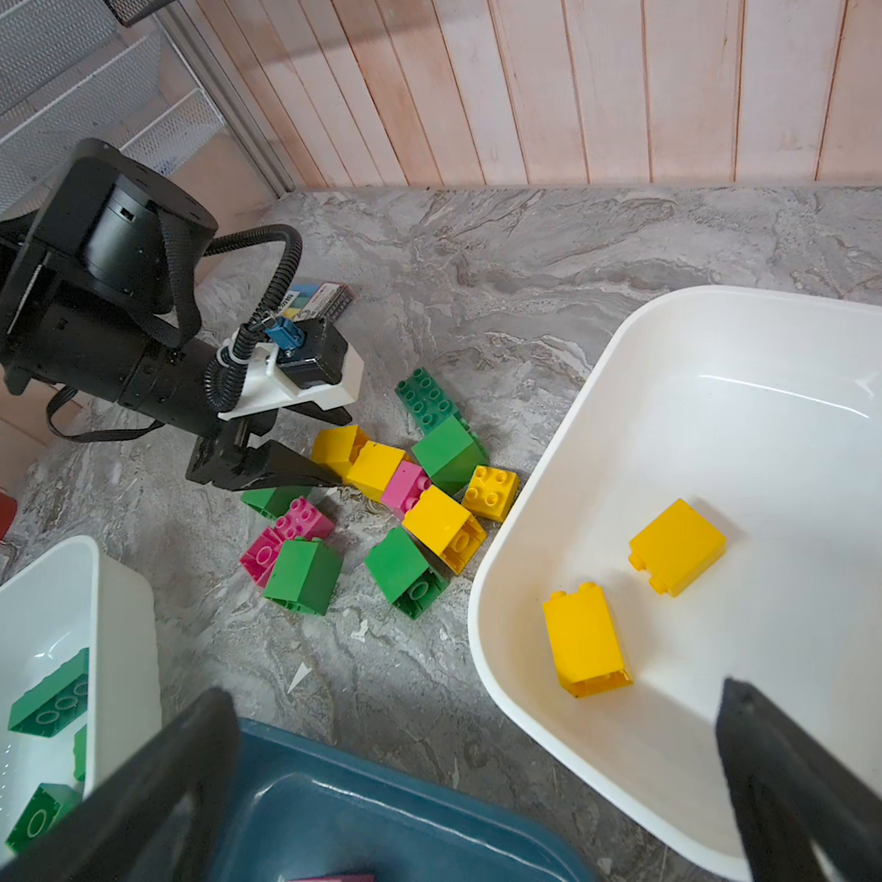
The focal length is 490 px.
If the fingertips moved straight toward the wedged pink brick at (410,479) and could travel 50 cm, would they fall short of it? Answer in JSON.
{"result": false}
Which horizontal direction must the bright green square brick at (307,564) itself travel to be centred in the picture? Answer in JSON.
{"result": "right"}
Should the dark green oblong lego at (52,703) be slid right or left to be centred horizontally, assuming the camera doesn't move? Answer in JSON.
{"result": "right"}
